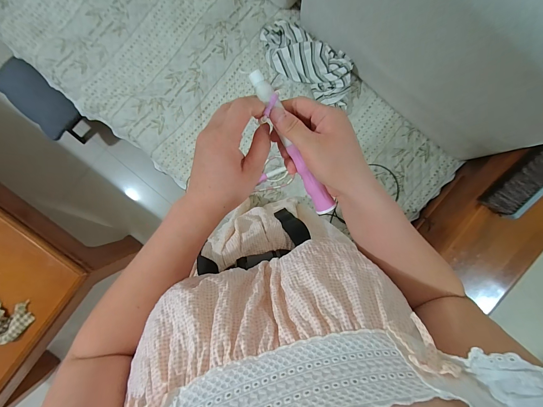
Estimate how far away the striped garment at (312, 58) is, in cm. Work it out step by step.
Edge pixels: (259, 34), (351, 90)
Real span ≈ 35.9 cm
Span in the image = √((351 - 259)² + (90 - 34)²) = 108 px
Focal length ≈ 270 px
Distance = focal length · real span / span in the image = 270 · 35.9 / 108 = 89.8 cm
